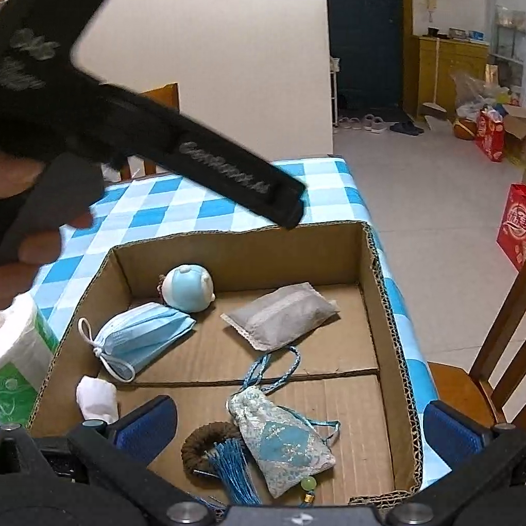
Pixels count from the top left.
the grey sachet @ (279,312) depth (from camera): 12.5 in
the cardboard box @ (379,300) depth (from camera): 10.9 in
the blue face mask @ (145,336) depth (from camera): 11.9 in
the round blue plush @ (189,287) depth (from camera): 13.0 in
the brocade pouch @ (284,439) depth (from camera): 9.2 in
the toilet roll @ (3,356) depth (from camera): 8.6 in
